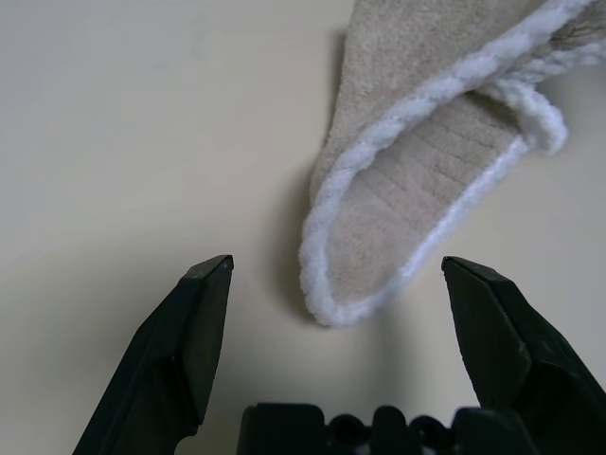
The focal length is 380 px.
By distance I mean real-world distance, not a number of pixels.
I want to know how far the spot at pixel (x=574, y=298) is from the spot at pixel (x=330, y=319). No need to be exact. 133 millimeters.
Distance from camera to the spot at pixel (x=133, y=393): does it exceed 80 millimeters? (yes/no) No.
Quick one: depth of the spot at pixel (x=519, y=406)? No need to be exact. 77 millimeters.
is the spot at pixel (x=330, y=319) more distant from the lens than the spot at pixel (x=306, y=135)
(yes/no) No.
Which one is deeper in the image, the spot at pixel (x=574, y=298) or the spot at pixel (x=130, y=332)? The spot at pixel (x=574, y=298).
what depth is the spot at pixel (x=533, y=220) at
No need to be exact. 213 millimeters.
